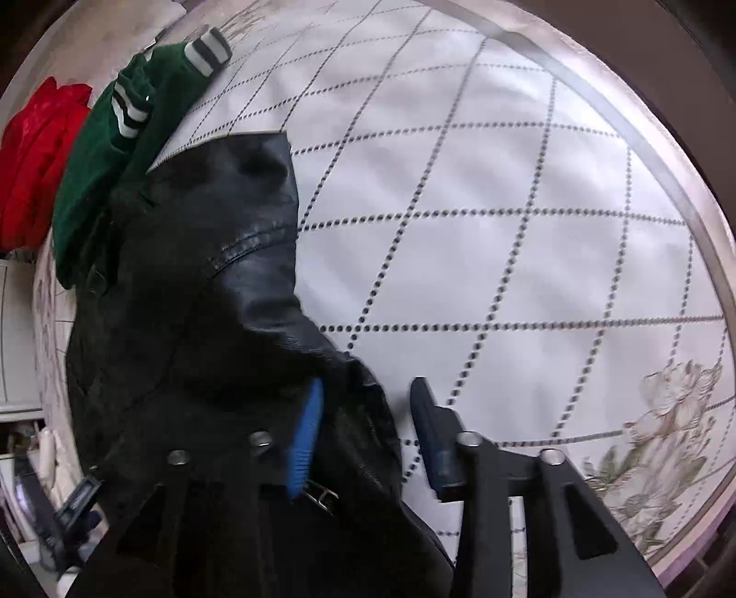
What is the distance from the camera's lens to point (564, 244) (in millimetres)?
125

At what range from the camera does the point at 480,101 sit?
0.147 meters

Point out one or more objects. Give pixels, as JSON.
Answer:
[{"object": "bed cover", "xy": [506, 230]}, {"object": "jacket", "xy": [198, 285]}, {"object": "red garment", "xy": [37, 156]}]

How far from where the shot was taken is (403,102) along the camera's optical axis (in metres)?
0.165

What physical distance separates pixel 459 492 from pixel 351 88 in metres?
0.256

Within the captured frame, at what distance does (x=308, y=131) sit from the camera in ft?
0.605

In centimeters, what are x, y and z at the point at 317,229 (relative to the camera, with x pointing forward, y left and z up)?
(16.7, 3.0, 5.1)

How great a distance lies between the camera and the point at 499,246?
0.446 feet

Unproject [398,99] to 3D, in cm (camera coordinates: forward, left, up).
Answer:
(16.6, -2.2, 15.5)

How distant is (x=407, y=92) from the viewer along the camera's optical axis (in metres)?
0.164

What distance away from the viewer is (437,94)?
0.157 m

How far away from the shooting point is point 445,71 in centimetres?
15.6
